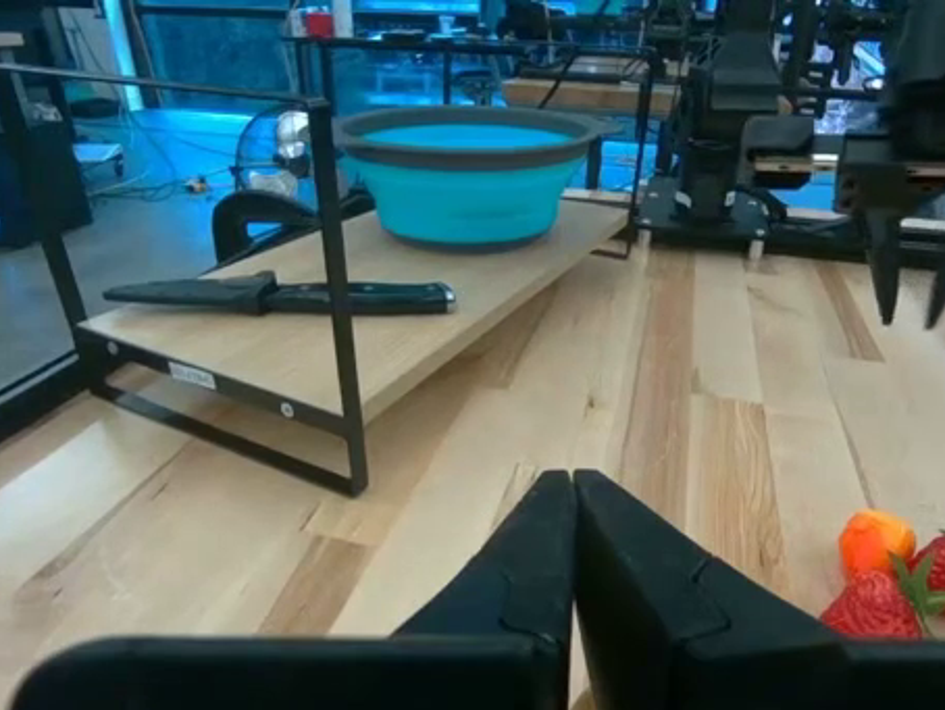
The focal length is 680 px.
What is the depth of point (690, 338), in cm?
49.2
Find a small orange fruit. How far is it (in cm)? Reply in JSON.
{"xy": [877, 534], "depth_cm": 27.8}
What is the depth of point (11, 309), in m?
2.475
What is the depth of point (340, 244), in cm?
27.1
